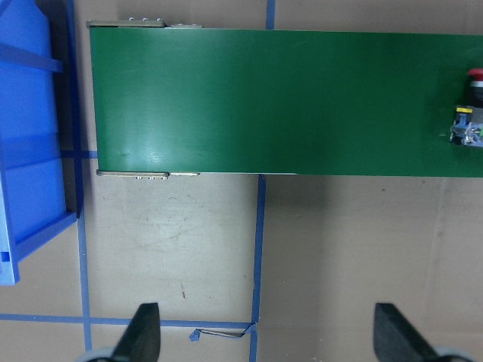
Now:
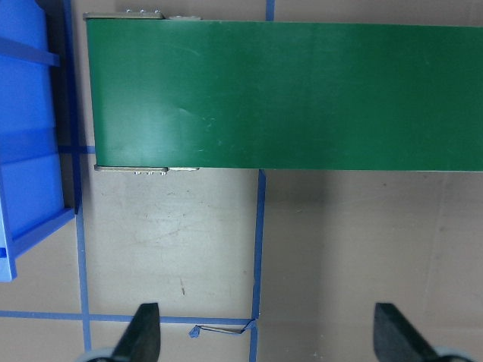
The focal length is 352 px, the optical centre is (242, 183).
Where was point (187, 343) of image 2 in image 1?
[188, 346]
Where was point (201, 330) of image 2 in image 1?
[201, 334]
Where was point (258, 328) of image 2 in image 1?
[258, 332]
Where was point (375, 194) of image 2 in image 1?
[374, 199]
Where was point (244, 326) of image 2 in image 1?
[243, 330]
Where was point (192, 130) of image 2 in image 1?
[193, 136]
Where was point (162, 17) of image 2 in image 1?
[164, 25]
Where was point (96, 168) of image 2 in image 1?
[98, 172]
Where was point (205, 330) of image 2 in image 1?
[205, 334]
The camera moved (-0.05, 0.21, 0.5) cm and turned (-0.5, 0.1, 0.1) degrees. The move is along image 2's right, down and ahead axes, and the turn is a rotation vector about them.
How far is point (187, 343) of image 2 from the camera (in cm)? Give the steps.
Match in image 1: (188, 346)
Lens distortion: small
Corrected for the turn = (188, 346) rotated by (0.5, -0.1, -0.1) degrees = (188, 342)
Shift in x = 188 - 187 = 1 px, too small to triangulate
Estimated depth ~ 50.4 cm
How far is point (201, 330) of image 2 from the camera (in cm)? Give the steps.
Match in image 1: (201, 334)
Lens distortion: small
Corrected for the turn = (201, 334) rotated by (0.5, -0.1, -0.1) degrees = (201, 330)
Shift in x = 201 - 201 = 0 px, too small to triangulate
Estimated depth ~ 49.9 cm
